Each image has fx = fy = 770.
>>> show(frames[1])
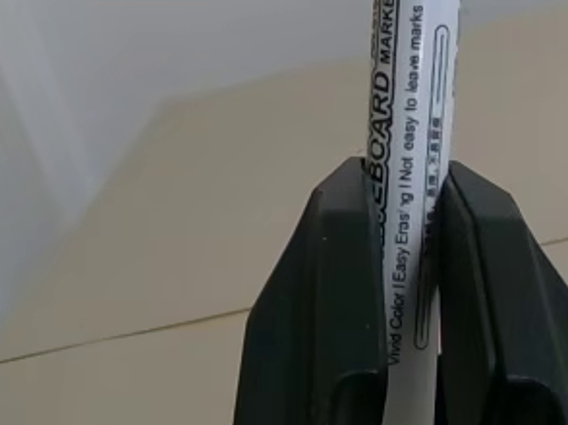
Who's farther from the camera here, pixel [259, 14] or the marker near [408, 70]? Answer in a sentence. Pixel [259, 14] is further away.
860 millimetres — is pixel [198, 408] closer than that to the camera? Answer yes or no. yes
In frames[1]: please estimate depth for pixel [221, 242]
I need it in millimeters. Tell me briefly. Somewhere near 538 millimetres.
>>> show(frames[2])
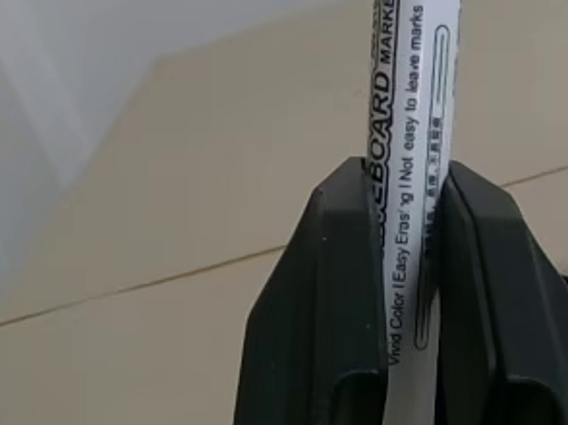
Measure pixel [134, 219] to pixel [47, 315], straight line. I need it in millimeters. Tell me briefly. 99 millimetres
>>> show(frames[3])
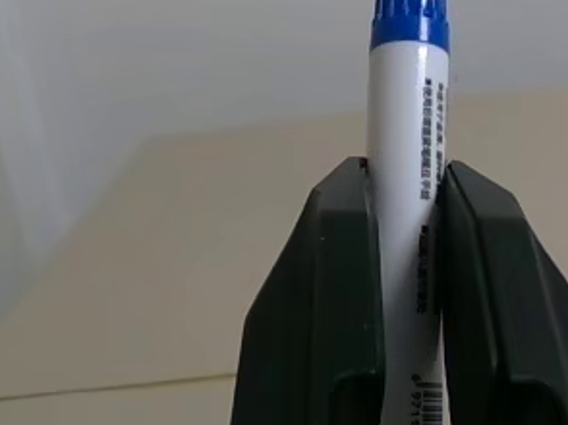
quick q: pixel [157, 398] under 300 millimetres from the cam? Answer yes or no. no
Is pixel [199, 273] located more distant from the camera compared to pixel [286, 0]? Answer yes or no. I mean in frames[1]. no
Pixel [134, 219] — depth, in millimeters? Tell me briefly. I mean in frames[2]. Close to 534 millimetres.
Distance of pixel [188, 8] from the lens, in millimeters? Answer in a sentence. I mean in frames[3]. That's 892 millimetres.
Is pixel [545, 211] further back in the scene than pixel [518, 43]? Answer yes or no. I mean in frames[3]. no
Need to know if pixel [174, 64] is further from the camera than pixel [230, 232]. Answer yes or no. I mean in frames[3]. yes
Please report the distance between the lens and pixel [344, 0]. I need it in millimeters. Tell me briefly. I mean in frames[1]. Estimated at 897 millimetres.
